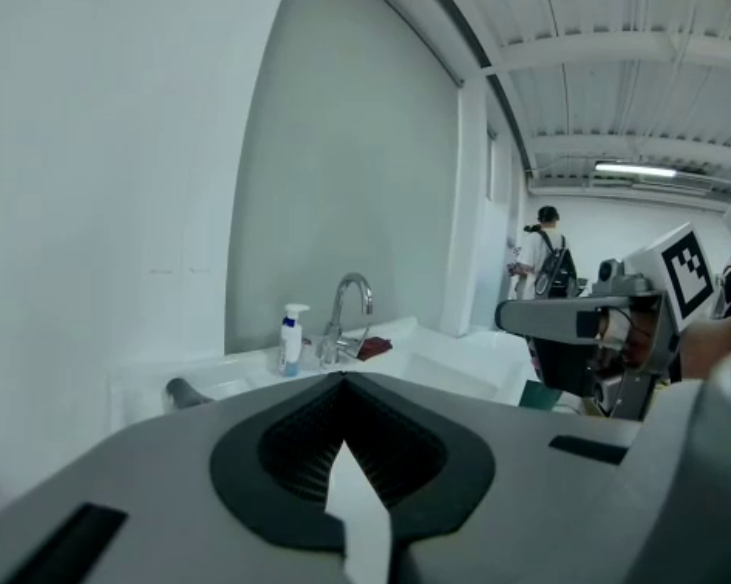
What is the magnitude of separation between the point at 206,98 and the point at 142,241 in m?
0.32

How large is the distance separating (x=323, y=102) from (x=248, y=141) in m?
0.35

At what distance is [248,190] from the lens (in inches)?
22.07

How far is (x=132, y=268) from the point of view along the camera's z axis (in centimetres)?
30.1

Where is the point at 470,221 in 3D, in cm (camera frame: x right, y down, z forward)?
(78.7, -50.4, 162.5)

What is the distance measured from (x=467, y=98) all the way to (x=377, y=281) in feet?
6.00

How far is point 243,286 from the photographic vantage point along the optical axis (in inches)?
24.11

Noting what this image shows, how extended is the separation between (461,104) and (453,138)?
435 mm

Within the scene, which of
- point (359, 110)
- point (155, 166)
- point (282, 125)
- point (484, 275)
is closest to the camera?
point (155, 166)

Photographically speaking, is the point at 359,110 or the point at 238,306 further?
the point at 359,110

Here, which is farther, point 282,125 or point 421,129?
point 421,129

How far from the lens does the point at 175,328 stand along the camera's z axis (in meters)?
0.38

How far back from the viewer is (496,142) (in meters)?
2.27

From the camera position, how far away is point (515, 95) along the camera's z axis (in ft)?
5.27

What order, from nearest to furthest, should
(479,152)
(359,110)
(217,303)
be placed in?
(217,303)
(359,110)
(479,152)

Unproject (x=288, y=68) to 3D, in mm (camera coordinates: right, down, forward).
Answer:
(-236, -729, 535)

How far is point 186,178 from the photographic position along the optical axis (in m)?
0.33

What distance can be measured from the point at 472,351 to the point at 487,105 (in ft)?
8.03

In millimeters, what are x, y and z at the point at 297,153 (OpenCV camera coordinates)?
(-212, -442, 645)

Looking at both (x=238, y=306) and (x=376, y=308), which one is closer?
(x=238, y=306)

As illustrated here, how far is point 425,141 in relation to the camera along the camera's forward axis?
1.21 m

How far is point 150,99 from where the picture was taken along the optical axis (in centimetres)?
23.3

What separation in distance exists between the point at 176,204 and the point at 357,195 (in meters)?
0.67
